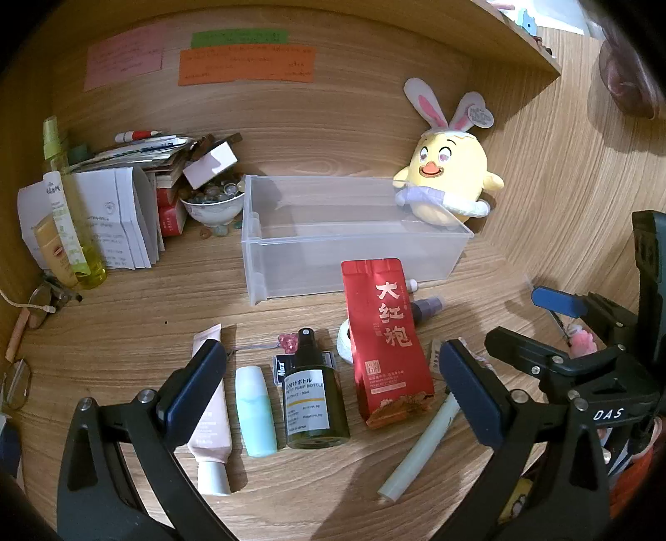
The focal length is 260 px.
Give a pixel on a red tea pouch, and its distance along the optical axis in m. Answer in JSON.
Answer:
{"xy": [385, 341], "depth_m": 0.189}

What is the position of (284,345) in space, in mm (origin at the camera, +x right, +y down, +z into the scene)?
(-42, 66, 213)

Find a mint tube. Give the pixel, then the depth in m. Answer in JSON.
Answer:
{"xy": [255, 410], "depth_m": 0.155}

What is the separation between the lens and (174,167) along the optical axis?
0.833ft

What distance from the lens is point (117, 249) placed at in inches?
9.23

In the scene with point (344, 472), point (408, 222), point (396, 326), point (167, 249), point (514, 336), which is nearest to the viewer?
point (514, 336)

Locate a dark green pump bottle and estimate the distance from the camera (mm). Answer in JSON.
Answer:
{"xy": [314, 395], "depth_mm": 146}

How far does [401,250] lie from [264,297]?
0.491 feet

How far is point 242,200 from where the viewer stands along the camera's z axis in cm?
33.4

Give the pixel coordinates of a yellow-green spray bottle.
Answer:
[71,200]

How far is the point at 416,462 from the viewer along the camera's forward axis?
5.24 inches

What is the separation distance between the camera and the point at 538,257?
1.060 feet

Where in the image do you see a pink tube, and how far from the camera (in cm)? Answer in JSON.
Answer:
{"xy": [210, 416], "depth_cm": 15.0}

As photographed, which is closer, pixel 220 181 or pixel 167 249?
pixel 167 249

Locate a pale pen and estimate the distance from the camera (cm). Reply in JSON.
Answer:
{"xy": [421, 450], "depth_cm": 14.1}

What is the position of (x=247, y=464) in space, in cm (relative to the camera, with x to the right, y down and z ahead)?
(-5.9, 13.6, 13.2)

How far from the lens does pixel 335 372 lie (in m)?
0.168

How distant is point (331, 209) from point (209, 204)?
17.9 centimetres

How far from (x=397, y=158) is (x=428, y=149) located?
91mm

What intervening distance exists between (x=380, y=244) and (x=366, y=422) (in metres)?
0.161

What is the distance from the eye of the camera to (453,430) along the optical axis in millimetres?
164

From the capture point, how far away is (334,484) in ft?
0.424

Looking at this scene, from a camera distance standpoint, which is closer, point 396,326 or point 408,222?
point 396,326
